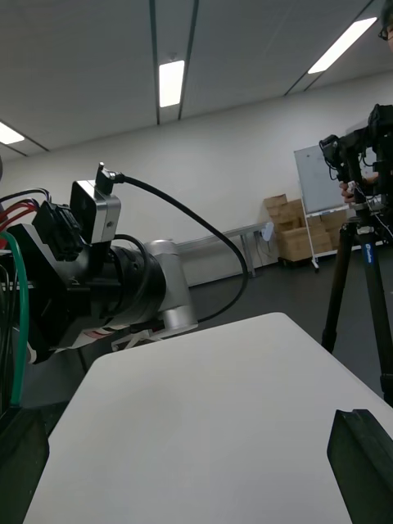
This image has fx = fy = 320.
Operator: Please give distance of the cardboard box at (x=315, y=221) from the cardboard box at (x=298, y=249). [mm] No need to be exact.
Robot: 481 millimetres
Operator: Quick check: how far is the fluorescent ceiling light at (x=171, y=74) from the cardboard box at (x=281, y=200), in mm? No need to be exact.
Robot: 2486 millimetres
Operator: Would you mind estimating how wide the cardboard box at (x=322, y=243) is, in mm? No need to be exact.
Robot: 259 millimetres
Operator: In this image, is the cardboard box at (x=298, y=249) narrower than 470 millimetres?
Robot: Yes
